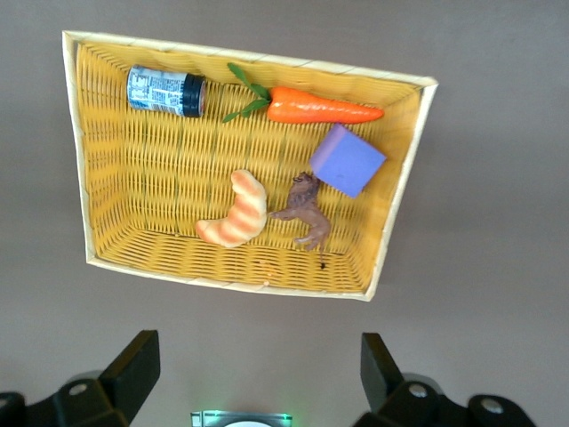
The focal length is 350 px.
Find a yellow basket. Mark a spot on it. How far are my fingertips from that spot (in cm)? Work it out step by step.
Where the fingertips would meet: at (264, 340), depth ≈ 16.4 cm
Yellow basket: at (155, 169), depth ≈ 45.9 cm
Ahead = object depth - fingertip depth = 45.9 - 16.4 = 29.5 cm
Right of the fingertips ≈ -16.5 cm
Down from the fingertips ≈ -12.0 cm
Total distance = √(ahead² + right² + down²) = √(29.5² + (-16.5)² + (-12.0)²) = 35.9 cm
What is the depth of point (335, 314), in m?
0.555
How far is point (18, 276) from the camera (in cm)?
52.2
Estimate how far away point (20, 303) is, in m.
0.541
